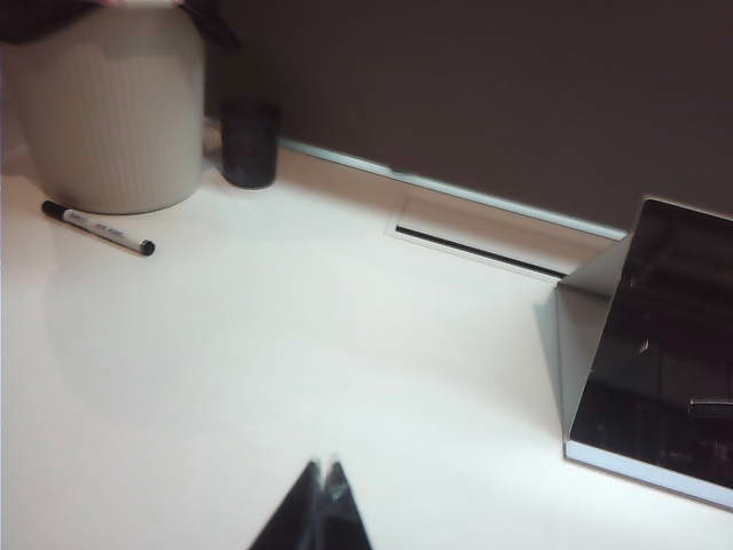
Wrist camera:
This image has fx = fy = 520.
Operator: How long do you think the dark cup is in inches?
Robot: 4.8 inches.
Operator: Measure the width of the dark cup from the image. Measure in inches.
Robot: 3.0 inches.
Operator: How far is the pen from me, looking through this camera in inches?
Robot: 22.7 inches.
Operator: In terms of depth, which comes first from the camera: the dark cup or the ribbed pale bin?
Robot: The ribbed pale bin.
